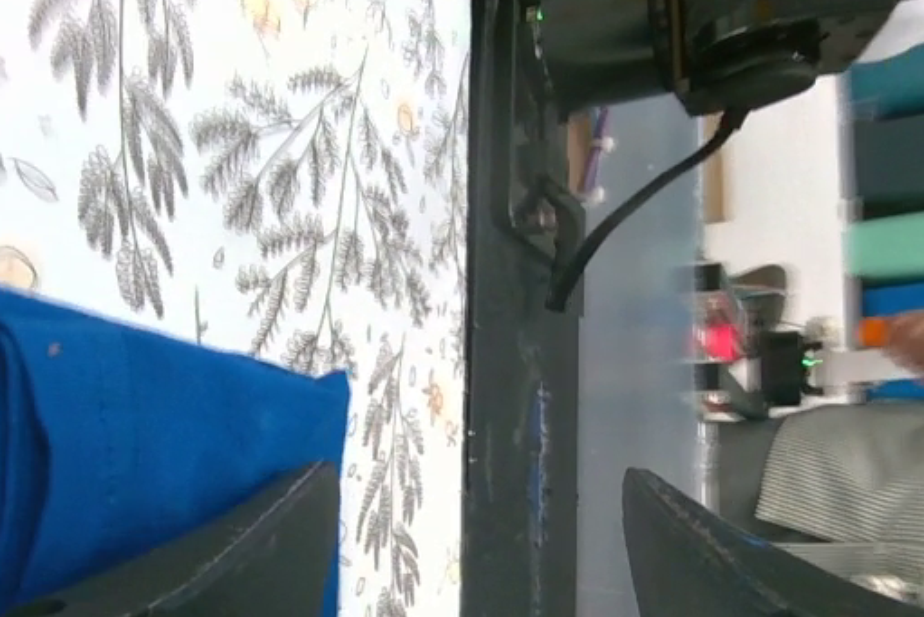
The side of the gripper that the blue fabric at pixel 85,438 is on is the left.
